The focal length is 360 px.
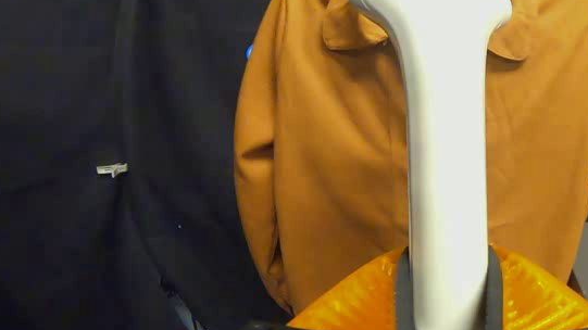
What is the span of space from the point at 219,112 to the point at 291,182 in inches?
22.12

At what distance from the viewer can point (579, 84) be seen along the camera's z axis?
0.262m

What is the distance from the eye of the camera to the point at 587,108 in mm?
263

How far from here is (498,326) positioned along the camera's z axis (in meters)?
0.077

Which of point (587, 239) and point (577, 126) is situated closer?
point (577, 126)

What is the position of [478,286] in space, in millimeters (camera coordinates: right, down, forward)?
(57, 51, 105)

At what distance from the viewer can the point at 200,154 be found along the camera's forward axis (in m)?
0.972

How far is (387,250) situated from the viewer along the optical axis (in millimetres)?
397

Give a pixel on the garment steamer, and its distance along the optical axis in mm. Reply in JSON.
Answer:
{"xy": [445, 125], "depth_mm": 111}

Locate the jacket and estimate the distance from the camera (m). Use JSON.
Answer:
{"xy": [314, 147], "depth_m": 0.389}

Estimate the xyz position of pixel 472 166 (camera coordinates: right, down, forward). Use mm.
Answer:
(59, 2, 110)

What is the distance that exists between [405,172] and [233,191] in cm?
67.4

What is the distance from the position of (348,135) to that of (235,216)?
0.695 meters

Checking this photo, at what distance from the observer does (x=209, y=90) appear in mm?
901

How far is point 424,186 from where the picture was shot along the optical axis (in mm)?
116

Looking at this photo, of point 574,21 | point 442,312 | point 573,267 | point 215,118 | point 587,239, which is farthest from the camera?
point 215,118

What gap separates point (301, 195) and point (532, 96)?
10.99 inches

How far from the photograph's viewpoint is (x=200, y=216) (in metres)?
1.057

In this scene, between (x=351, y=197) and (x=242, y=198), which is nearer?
(x=351, y=197)
